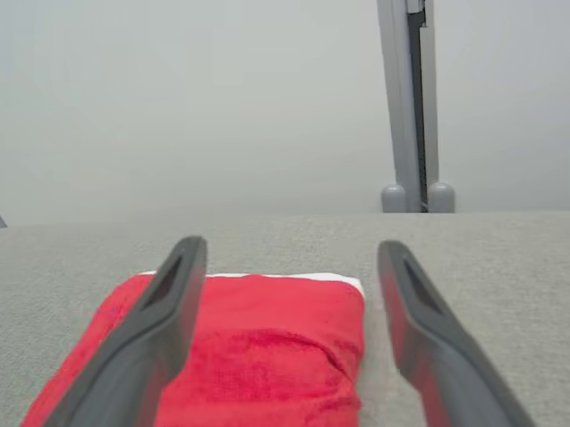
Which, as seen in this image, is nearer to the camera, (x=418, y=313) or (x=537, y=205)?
(x=418, y=313)

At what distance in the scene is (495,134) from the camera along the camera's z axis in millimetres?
593

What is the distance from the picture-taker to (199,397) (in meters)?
0.210

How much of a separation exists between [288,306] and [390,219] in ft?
0.650

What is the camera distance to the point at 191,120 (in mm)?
748

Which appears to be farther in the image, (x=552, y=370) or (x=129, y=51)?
(x=129, y=51)

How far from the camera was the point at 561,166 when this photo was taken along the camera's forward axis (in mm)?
583

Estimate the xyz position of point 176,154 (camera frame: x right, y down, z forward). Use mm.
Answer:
(-195, -108, 799)

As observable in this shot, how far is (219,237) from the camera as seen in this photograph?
43.3cm

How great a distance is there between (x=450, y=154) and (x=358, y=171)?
13.9 cm

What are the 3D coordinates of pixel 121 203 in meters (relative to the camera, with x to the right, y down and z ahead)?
(-0.341, -0.022, 0.923)

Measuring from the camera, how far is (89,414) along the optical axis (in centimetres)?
6.3

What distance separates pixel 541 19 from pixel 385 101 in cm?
20.8

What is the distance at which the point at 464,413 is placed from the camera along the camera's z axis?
0.210 ft

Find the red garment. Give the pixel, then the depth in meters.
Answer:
[256, 395], 0.204 meters

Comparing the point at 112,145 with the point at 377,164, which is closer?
the point at 377,164

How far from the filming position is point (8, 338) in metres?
0.354

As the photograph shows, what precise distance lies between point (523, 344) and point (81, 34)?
0.775m
